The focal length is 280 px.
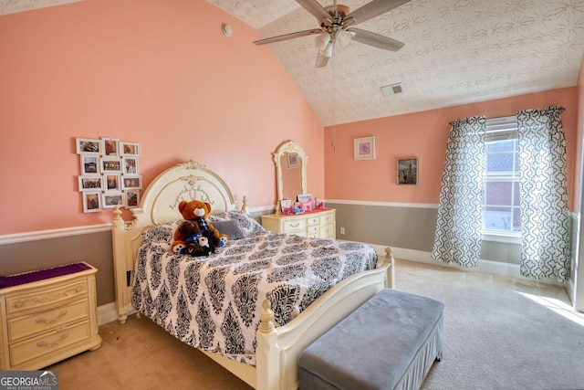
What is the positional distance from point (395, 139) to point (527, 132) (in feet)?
5.46

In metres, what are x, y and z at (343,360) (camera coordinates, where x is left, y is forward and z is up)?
(-0.26, 1.42, -0.84)

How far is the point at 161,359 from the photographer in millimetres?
2156

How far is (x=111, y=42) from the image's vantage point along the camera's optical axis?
265cm

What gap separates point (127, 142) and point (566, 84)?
4898 millimetres

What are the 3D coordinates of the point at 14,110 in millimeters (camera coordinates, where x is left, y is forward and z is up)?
(2148, 2156, 649)

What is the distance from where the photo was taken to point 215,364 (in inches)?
82.3

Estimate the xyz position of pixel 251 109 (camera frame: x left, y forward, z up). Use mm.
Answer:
(581, 3988, 1227)

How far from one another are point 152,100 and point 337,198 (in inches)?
140

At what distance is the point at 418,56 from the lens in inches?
136

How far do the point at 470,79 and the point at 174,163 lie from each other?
377 cm

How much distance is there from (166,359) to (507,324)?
2969mm

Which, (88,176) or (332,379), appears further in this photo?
(88,176)

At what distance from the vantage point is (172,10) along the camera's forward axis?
3.08 meters

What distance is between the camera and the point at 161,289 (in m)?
2.39

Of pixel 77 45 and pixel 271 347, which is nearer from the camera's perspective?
pixel 271 347

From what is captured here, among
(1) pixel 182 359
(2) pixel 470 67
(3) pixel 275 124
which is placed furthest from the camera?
(3) pixel 275 124

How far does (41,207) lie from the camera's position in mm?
2311

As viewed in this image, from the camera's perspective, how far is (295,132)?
4777mm

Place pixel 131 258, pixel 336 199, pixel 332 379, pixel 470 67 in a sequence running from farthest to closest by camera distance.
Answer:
pixel 336 199 → pixel 470 67 → pixel 131 258 → pixel 332 379

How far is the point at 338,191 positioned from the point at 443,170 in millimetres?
1831

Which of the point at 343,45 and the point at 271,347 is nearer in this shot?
the point at 271,347

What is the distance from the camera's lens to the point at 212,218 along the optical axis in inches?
122
